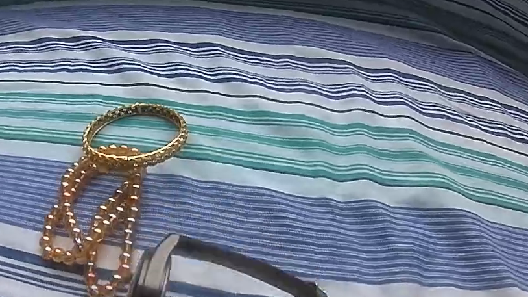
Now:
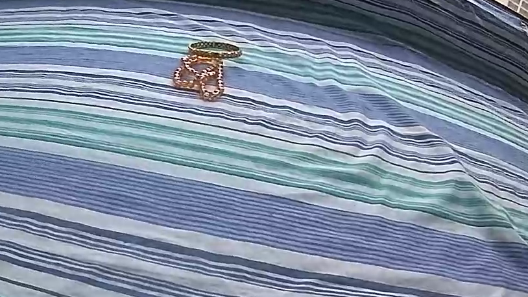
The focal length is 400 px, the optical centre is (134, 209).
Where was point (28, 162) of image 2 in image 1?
out of view
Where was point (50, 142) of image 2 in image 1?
out of view
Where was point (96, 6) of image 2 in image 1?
out of view
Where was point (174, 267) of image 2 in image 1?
out of view
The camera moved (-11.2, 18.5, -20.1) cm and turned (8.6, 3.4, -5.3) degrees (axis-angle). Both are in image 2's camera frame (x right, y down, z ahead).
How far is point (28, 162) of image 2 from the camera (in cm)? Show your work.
Same point in image 1: out of view, so can't triangulate
Estimated depth ≈ 33.7 cm
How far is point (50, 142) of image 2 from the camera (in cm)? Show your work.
Same point in image 1: out of view, so can't triangulate
Estimated depth ≈ 35.4 cm
